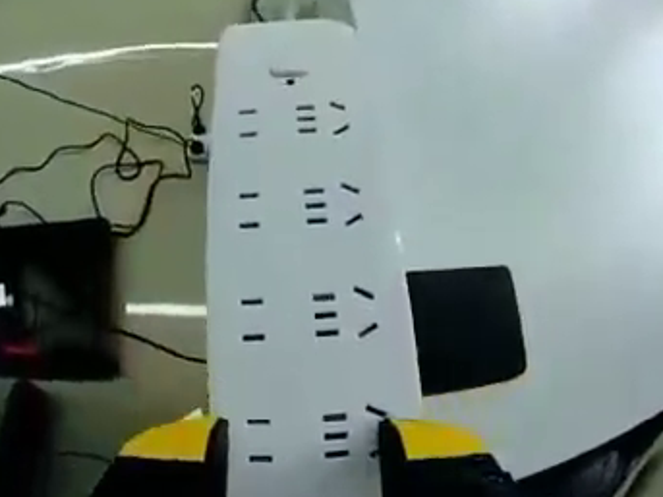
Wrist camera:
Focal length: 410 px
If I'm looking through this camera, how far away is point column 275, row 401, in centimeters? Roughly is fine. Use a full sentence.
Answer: The z-distance from the camera to point column 275, row 401 is 13 cm.
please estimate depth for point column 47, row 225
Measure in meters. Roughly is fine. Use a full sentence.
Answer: Along the camera's viewing axis, point column 47, row 225 is 0.78 m out.
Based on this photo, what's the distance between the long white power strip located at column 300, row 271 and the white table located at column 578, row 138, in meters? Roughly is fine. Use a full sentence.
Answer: Measured point to point, the long white power strip located at column 300, row 271 and the white table located at column 578, row 138 are 0.21 m apart.
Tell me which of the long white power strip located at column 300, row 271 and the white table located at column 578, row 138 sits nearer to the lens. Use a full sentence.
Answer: Of the long white power strip located at column 300, row 271 and the white table located at column 578, row 138, nearest the camera position is the long white power strip.
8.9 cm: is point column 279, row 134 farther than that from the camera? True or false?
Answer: true
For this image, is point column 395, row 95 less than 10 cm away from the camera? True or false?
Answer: false
